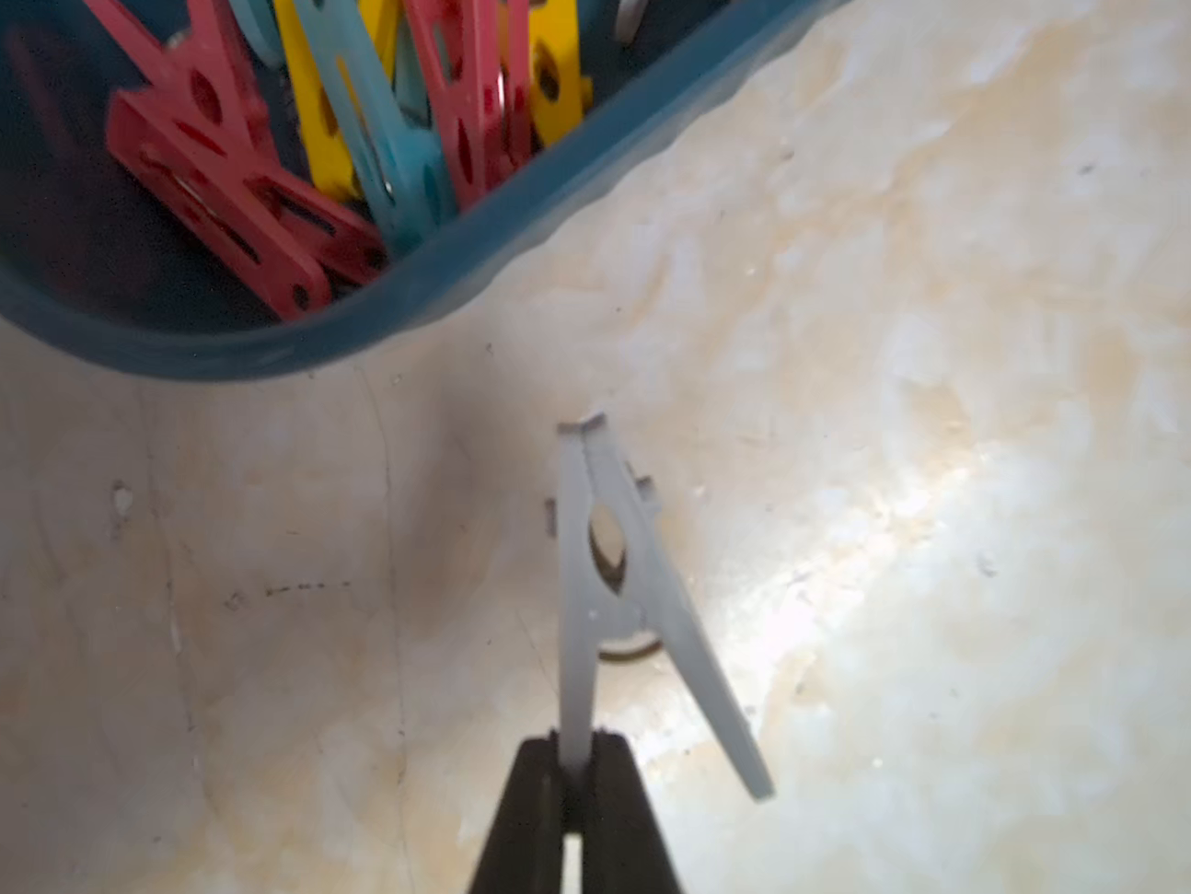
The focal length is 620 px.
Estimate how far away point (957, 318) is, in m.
0.135
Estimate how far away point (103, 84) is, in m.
0.130
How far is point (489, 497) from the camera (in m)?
0.142
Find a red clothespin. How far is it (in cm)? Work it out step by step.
Position in the image: (469, 15)
Endpoints: (414, 41), (527, 38)
Span in pixels = √((527 - 414)² + (41 - 38)²) = 113 px
True span ≈ 2.2 cm
Depth = focal length · true span / span in pixels = 620 · 2.2 / 113 = 12.1 cm
